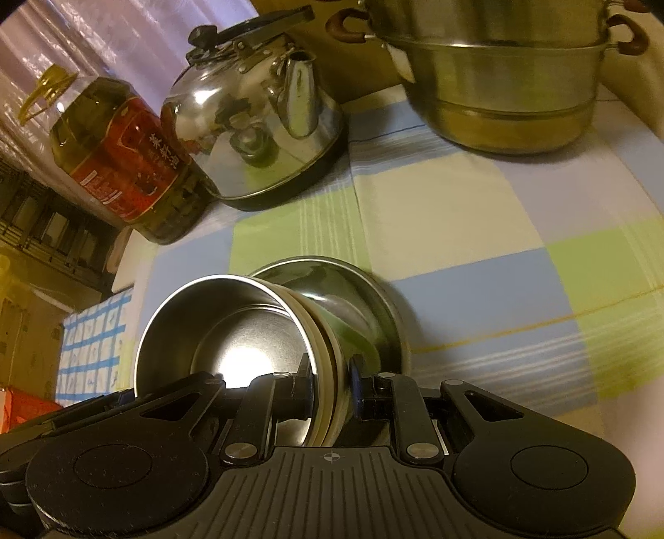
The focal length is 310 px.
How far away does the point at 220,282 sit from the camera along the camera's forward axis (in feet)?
0.486

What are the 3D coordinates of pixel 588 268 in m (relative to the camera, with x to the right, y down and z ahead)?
(0.234, -0.017, 0.209)

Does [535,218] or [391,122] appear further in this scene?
[391,122]

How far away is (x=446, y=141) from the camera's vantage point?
33.7cm

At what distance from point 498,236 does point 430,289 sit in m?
0.086

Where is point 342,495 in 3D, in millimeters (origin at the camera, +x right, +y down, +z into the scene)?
(2, 37, 46)

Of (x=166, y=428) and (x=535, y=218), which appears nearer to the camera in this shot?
(x=166, y=428)

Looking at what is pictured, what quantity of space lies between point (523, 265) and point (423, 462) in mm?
248

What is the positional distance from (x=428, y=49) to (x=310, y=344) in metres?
0.281

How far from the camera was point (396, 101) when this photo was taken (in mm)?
410

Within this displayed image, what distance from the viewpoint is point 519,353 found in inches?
8.34

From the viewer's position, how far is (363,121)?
0.414m

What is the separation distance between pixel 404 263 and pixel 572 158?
25.0cm

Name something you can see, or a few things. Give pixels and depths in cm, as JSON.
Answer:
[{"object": "stacked steamer pot", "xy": [506, 79], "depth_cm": 19.9}, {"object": "steel kettle", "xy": [253, 120], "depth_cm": 30.6}, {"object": "ribbed cream outer wall", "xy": [323, 352], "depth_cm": 12.4}, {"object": "oil bottle", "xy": [120, 162], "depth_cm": 32.3}, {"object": "wide steel dish", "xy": [357, 299], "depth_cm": 27.0}]

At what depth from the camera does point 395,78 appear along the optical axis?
42.0cm

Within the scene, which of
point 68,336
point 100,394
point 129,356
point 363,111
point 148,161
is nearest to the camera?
point 148,161

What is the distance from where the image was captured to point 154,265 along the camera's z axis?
458mm

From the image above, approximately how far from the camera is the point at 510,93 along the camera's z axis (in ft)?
0.692
